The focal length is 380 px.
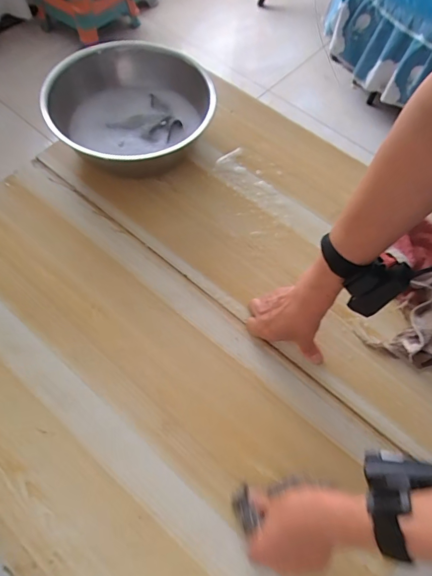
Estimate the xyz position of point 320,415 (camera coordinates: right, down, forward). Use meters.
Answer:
(0.138, 0.170, 0.508)

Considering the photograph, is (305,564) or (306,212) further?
(306,212)

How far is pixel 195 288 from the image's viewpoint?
1.907 feet

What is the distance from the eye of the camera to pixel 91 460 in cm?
47.2

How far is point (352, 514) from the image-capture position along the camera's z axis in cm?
34.1

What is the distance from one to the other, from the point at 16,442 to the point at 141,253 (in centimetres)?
30.7

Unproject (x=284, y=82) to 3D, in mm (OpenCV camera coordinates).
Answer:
(289, -870, 1615)

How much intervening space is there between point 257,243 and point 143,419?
1.040 feet

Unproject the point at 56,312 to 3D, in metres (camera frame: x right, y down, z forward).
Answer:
(-0.230, 0.036, 0.553)

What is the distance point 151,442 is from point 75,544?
5.29 inches

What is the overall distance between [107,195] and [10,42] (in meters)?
1.784

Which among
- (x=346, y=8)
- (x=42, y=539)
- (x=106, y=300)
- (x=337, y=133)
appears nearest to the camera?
(x=42, y=539)

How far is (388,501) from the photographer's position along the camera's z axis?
0.323m

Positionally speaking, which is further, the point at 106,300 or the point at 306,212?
the point at 306,212

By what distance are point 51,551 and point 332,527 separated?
31.3 cm

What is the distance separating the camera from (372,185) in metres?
0.337

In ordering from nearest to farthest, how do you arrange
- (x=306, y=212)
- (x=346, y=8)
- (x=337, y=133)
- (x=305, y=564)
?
(x=305, y=564) → (x=306, y=212) → (x=346, y=8) → (x=337, y=133)

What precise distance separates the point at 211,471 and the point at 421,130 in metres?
0.426

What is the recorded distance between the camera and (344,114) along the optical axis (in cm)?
156.3

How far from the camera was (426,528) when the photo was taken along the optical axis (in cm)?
29.4

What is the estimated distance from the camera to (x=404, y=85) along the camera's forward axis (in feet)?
4.315

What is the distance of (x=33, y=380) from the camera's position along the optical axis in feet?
1.661

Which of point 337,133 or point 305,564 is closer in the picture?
point 305,564
